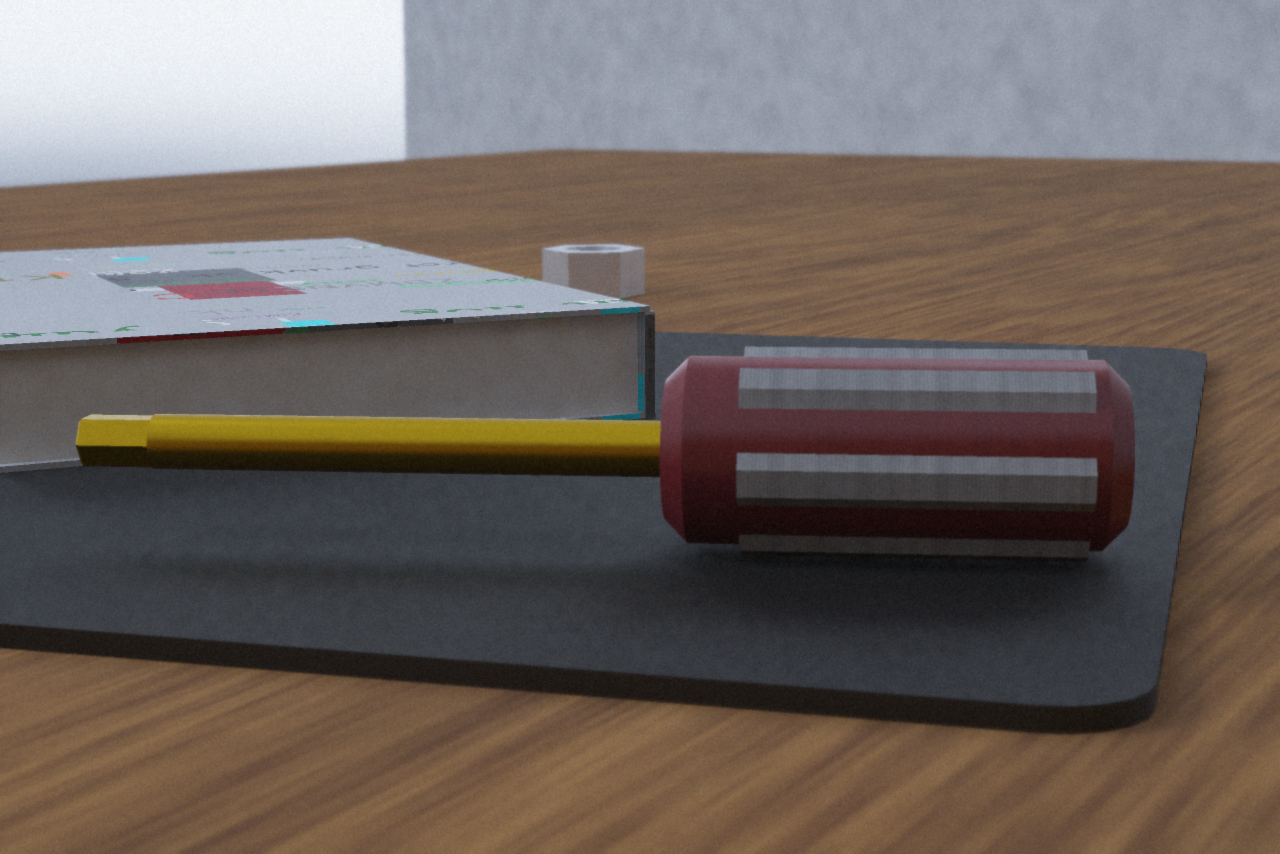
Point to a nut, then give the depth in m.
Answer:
(596,269), 0.594 m

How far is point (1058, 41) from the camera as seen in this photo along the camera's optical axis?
11.842 ft

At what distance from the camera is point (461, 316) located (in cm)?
36.0

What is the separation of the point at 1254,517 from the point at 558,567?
0.357 feet

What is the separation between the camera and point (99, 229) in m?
0.86

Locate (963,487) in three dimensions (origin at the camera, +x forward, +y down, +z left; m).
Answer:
(0.257, 0.007, -0.040)

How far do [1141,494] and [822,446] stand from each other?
7.2cm

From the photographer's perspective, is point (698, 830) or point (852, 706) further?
point (852, 706)

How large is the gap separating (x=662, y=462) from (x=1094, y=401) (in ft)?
0.18

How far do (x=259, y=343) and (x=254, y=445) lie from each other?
73 mm

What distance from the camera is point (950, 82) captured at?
3837 mm

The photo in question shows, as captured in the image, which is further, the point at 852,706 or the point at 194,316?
the point at 194,316

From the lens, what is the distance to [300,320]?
35.5 centimetres

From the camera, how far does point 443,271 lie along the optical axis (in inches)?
17.29

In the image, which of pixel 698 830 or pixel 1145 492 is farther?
pixel 1145 492

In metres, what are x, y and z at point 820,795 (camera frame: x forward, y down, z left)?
(0.191, 0.034, -0.016)

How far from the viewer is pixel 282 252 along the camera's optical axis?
48.6 cm

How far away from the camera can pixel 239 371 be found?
345 millimetres
